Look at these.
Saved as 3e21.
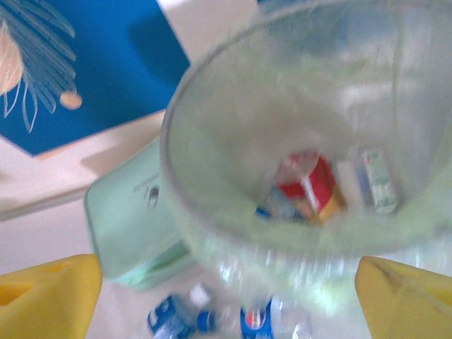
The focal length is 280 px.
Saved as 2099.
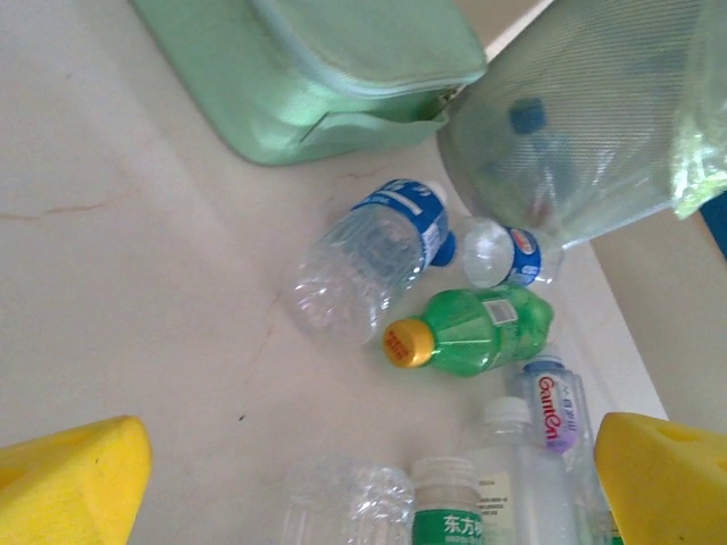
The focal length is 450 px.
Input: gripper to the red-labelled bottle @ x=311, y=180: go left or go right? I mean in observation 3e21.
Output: right
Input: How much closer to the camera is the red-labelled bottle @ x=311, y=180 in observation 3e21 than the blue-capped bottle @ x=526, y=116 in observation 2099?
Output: 76 millimetres
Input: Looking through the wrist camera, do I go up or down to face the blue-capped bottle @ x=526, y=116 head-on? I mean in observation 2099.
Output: up
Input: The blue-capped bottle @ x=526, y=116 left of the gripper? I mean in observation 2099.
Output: no
